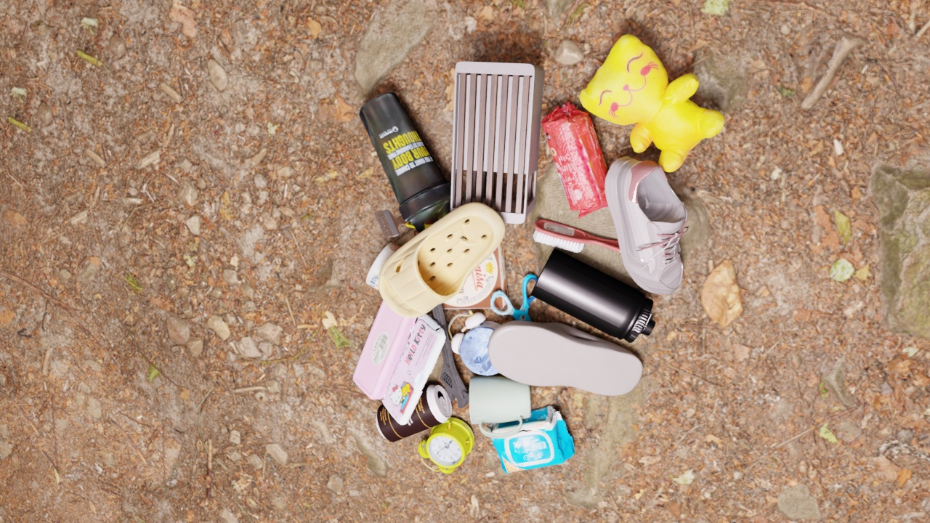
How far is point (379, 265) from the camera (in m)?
1.117
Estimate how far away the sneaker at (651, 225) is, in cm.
99.2
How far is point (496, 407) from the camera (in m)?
1.108
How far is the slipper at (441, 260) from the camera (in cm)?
101.9
